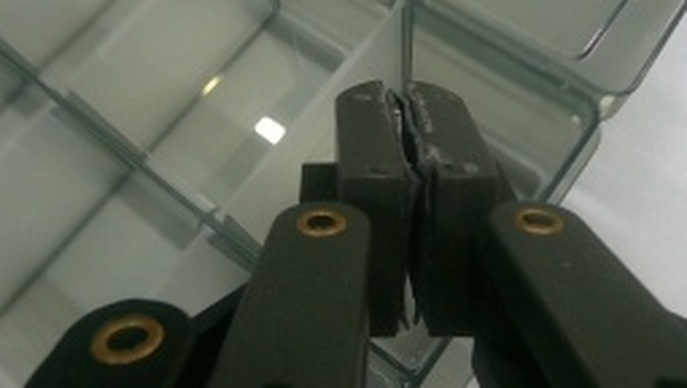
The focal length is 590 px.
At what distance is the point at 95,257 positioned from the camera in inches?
6.29

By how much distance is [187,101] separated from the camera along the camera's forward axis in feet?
0.551

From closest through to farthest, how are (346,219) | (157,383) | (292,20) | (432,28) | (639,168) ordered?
(157,383)
(346,219)
(432,28)
(639,168)
(292,20)

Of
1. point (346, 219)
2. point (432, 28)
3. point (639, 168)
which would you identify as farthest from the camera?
point (639, 168)

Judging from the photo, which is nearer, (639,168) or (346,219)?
(346,219)

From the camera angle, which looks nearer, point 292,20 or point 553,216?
point 553,216

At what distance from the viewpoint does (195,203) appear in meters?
0.160

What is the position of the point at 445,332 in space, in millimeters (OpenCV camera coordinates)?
(15, 20, 86)

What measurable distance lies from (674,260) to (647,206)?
1.5cm

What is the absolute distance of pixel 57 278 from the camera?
15.9 cm

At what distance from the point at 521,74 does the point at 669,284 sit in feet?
0.217

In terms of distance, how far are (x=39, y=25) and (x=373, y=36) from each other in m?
0.107

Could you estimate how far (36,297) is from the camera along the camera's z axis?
0.158 meters

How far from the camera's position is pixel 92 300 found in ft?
0.513

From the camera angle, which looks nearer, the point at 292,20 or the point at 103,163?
the point at 103,163

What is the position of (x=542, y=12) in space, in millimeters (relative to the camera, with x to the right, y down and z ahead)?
(58, -53, 166)

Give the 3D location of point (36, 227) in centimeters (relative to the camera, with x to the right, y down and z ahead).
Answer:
(-7.7, 0.8, 14.8)

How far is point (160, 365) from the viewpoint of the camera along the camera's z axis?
58 mm

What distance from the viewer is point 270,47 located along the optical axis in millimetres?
174

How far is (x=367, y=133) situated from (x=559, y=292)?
0.133 ft

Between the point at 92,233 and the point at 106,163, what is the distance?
2.1cm

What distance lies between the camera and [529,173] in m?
0.155
